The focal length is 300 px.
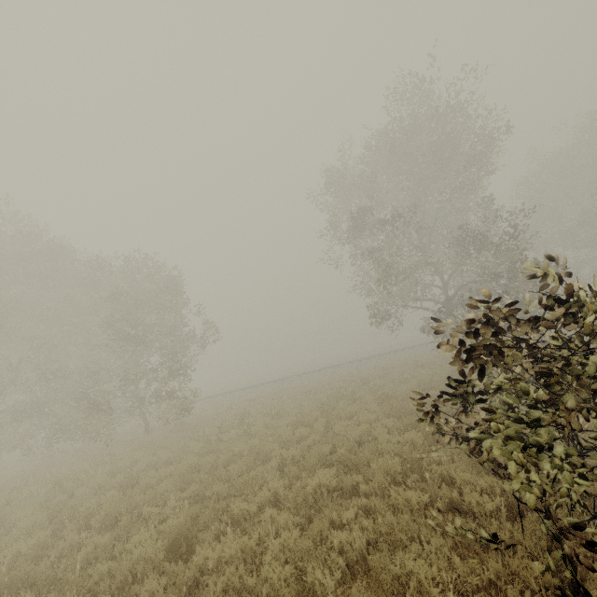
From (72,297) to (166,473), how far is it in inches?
520

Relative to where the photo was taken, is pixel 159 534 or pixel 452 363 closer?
pixel 452 363

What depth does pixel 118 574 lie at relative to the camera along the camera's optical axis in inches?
195

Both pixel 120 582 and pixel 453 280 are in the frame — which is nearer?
pixel 120 582

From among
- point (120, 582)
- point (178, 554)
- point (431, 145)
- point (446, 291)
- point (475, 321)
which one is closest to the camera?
point (475, 321)

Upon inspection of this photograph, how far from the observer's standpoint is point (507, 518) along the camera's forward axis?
4.88 meters

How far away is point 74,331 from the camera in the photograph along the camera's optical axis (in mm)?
19047

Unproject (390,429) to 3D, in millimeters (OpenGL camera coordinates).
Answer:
(3037, -4332, -9867)

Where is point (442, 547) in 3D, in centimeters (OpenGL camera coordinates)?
(206, -356, -427)

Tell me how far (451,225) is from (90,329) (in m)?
26.9

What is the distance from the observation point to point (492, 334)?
3.44 m

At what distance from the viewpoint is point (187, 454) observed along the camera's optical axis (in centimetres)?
1234

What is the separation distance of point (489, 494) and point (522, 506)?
612 millimetres

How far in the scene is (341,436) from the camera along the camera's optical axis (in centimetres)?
1054

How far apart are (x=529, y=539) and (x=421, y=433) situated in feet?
13.7

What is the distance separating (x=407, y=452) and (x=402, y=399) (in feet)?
23.7

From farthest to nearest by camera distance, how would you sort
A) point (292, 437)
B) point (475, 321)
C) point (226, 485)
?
point (292, 437) → point (226, 485) → point (475, 321)

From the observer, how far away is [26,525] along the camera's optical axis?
825cm

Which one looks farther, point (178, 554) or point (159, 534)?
point (159, 534)

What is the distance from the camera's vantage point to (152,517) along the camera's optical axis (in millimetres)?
6719

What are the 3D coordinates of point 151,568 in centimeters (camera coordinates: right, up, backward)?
(-256, -470, -520)

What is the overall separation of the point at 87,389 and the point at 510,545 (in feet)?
65.7
